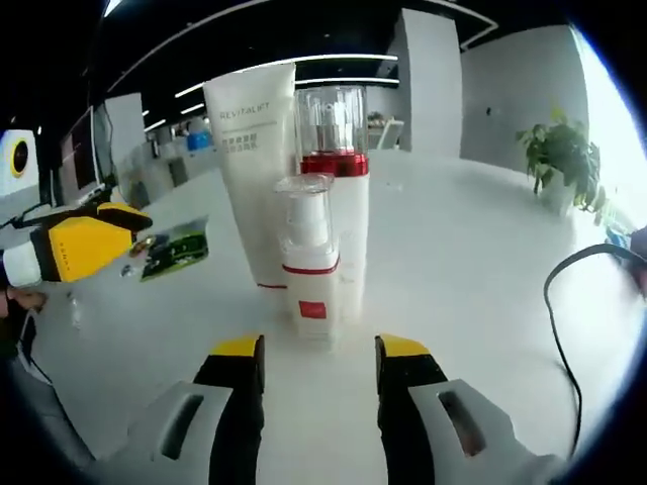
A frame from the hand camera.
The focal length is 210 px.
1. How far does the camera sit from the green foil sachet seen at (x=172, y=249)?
approximately 28.1 centimetres
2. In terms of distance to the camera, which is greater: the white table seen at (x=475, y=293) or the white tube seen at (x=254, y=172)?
the white table
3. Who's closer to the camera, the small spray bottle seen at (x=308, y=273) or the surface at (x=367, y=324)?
the small spray bottle seen at (x=308, y=273)
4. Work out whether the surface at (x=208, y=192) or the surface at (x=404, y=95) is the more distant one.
the surface at (x=404, y=95)
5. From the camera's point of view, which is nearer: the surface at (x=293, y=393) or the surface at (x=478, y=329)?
the surface at (x=293, y=393)
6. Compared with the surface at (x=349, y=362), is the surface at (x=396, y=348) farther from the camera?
no
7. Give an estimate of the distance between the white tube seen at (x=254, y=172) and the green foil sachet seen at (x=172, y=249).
approximately 25.7 centimetres
